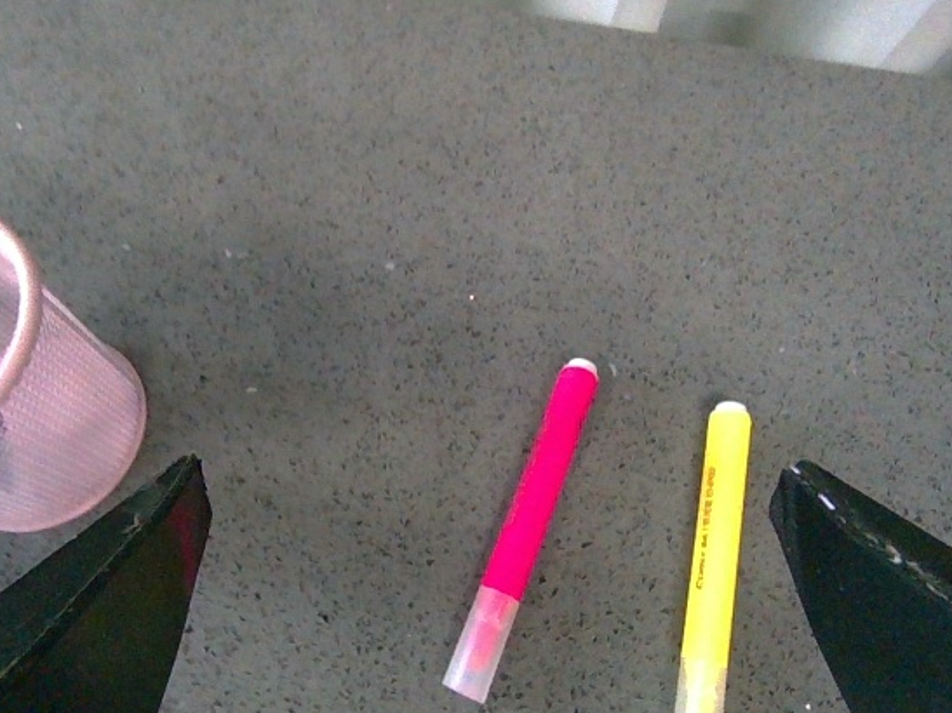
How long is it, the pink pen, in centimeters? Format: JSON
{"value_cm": 12.9}
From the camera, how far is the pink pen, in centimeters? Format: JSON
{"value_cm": 23.2}
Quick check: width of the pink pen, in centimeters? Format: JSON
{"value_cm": 1.5}
